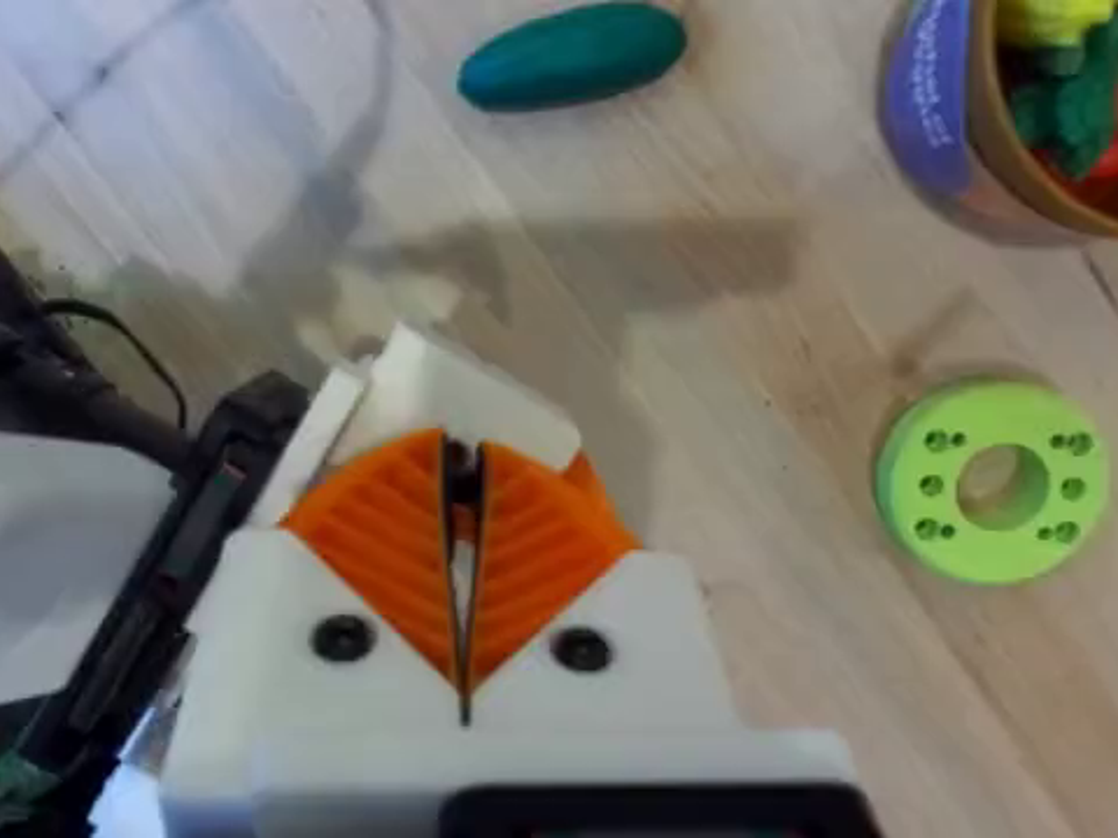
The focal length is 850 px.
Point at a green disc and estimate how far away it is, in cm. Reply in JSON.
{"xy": [993, 543], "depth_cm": 36.2}
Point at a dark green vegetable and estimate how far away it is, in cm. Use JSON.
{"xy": [585, 54], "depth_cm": 32.4}
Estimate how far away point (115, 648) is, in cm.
18.6
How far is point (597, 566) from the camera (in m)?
0.144
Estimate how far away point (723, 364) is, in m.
0.372
